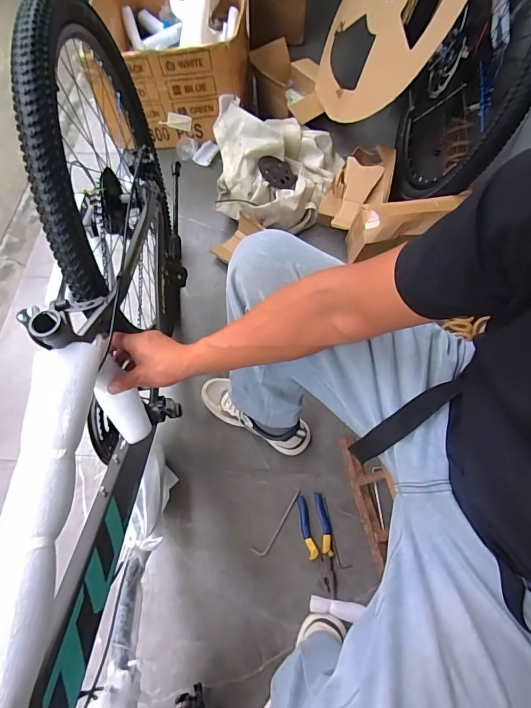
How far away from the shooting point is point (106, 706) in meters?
0.524

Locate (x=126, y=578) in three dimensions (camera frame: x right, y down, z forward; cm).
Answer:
(-23.1, 37.2, 65.7)

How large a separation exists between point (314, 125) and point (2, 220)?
1.315 m

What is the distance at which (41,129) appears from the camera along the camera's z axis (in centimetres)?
49.2

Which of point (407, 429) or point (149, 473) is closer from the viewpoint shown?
point (407, 429)

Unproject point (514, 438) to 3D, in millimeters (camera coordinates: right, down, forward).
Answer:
(194, 66, 308)

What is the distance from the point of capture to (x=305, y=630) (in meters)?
0.738

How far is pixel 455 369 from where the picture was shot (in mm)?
509

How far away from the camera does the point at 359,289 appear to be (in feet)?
1.323

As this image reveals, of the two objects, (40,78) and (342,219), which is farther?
(342,219)

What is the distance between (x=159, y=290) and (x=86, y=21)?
1.527ft

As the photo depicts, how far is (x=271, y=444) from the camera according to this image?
899mm

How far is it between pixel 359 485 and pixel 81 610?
57.4 centimetres

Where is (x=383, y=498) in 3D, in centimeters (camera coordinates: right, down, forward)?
(24.7, 30.3, 83.2)

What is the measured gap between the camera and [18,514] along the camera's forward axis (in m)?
0.388

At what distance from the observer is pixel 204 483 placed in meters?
0.886

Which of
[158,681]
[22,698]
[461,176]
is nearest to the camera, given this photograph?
[22,698]

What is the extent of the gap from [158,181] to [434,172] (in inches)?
33.07

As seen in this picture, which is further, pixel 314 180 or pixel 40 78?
pixel 314 180

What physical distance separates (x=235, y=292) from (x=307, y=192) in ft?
2.221

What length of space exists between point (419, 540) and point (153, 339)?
0.437 metres

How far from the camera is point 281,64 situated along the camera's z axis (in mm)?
1300

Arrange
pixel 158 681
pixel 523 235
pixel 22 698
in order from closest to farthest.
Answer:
pixel 523 235
pixel 22 698
pixel 158 681
